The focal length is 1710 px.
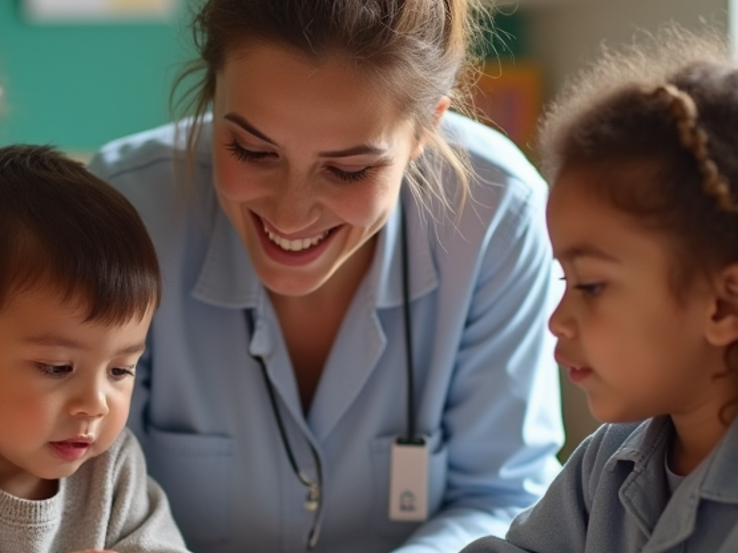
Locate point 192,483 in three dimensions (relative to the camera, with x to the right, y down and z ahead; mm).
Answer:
(-199, 233, 1918)

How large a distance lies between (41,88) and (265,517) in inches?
75.9

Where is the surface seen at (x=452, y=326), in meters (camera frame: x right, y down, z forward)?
(0.09, 0.06, 1.92)

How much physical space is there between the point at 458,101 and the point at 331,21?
12.8 inches

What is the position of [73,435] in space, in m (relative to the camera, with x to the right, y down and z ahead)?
(-0.27, 0.15, 1.57)

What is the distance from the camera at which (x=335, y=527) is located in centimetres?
192

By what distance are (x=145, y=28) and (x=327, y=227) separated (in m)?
2.06

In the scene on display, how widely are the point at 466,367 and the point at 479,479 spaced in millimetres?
127

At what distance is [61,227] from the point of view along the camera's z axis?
158 centimetres

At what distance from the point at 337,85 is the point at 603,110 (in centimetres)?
38

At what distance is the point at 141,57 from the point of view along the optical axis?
3.69 meters

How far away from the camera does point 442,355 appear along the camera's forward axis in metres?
1.93

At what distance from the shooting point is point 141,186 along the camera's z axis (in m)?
1.92

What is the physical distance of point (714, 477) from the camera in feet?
4.10

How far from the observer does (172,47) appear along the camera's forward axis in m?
3.71

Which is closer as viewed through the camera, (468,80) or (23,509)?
(23,509)

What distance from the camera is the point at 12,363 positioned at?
5.10ft

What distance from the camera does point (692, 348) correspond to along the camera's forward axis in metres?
1.29

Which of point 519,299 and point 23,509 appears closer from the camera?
point 23,509

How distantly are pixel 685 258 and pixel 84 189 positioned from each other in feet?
2.04

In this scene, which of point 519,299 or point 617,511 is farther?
point 519,299
